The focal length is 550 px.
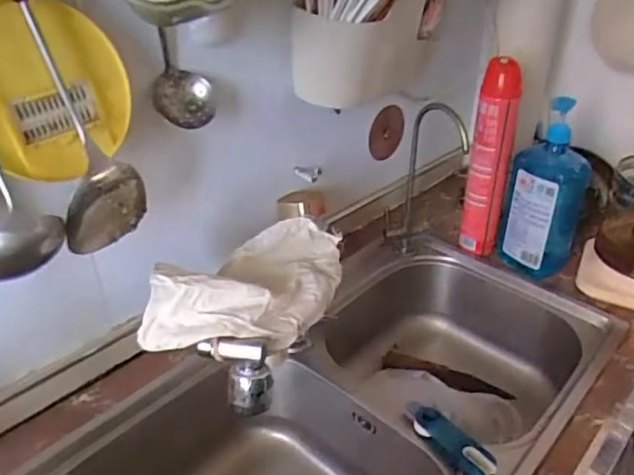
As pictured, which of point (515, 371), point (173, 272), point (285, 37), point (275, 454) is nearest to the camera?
point (173, 272)

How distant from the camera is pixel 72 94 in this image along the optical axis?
21.33 inches

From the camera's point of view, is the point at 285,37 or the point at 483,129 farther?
the point at 483,129

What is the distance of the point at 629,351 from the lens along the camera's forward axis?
755mm

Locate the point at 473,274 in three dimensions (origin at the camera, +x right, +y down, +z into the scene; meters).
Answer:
(0.267, 0.063, 0.922)

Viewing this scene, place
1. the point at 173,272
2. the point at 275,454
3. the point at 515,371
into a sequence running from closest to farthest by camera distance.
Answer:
the point at 173,272 → the point at 275,454 → the point at 515,371

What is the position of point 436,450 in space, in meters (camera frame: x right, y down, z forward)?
(0.141, 0.251, 0.640)

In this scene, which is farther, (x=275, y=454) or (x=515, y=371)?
(x=515, y=371)

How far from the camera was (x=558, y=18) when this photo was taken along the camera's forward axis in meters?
0.926

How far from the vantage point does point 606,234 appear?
2.939ft

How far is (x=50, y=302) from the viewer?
672 mm

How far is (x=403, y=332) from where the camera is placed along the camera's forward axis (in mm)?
994

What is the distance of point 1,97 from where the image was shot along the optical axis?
0.496 meters

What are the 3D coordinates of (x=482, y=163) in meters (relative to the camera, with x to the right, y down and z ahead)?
(0.265, -0.119, 0.866)

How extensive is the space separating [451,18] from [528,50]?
0.194 meters

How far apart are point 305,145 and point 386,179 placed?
180mm

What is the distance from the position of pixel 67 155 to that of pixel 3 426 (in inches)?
13.92

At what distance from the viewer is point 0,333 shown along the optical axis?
2.171 ft

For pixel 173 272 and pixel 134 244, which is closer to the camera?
pixel 173 272

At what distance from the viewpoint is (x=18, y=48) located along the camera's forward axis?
19.92 inches

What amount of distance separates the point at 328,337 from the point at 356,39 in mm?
449

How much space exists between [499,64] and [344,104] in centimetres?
24.6

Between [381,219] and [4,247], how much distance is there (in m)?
0.700
